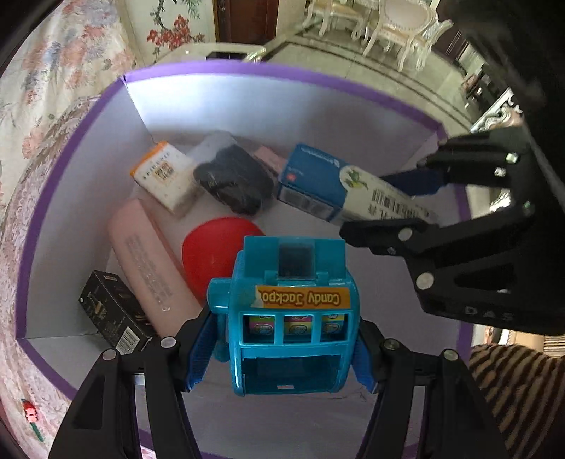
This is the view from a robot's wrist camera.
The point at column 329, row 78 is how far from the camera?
approximately 5.1 inches
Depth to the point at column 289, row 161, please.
approximately 4.6 inches
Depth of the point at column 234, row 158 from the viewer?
approximately 7.5 inches
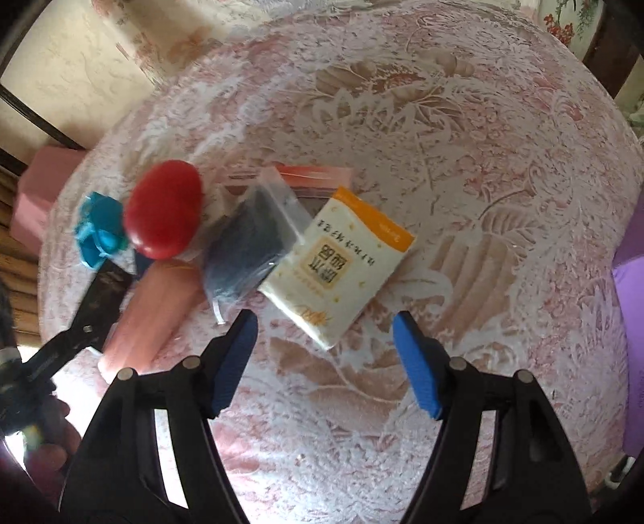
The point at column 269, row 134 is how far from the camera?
approximately 7.4 inches
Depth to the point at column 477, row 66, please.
approximately 6.6 inches
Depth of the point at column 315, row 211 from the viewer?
approximately 6.4 inches
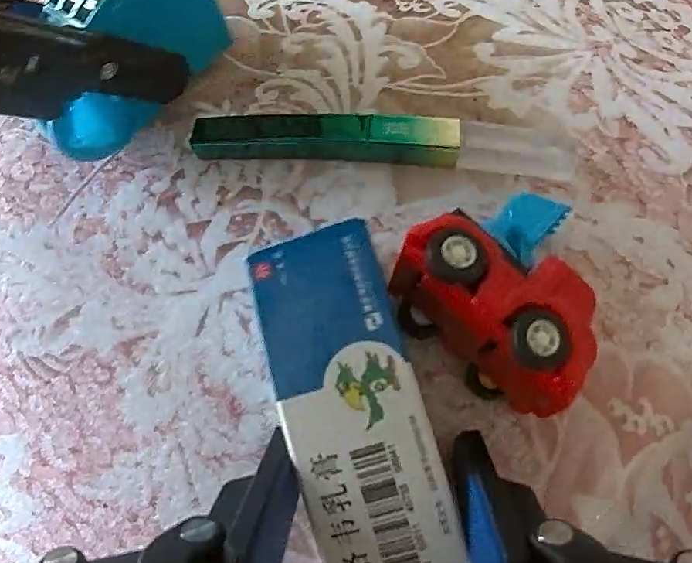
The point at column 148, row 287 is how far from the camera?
approximately 6.1 inches
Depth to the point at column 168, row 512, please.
approximately 5.2 inches
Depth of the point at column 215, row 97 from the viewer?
approximately 7.1 inches
